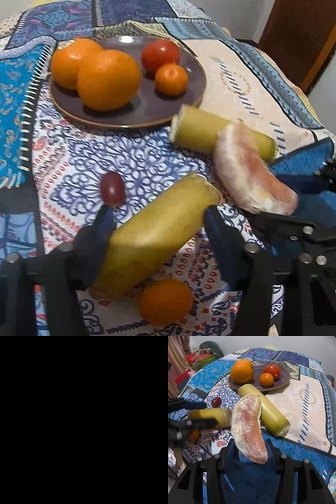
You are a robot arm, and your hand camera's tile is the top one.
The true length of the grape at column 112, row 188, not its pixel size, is 0.028m.
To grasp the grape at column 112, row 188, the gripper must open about 0.019m.
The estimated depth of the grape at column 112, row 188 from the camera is 0.138m.
